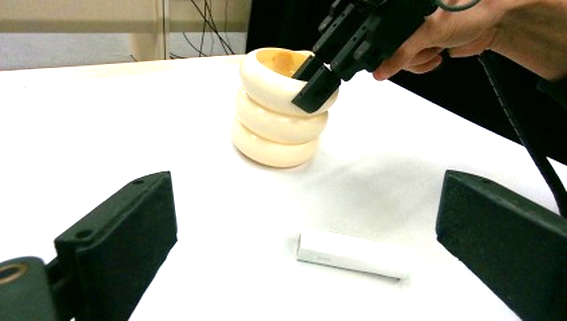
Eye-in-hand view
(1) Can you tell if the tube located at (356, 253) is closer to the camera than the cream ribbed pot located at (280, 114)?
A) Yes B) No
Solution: A)
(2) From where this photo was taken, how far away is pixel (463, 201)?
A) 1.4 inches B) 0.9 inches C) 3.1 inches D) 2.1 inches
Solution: C)
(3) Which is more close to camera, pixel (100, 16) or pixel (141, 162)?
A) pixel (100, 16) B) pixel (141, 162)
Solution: B)
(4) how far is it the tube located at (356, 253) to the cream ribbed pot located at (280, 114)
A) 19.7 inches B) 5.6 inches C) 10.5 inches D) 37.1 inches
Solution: B)
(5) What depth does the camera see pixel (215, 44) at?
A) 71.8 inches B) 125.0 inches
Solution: A)
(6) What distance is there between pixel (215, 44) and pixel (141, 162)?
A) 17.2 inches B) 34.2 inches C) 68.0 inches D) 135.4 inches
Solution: C)
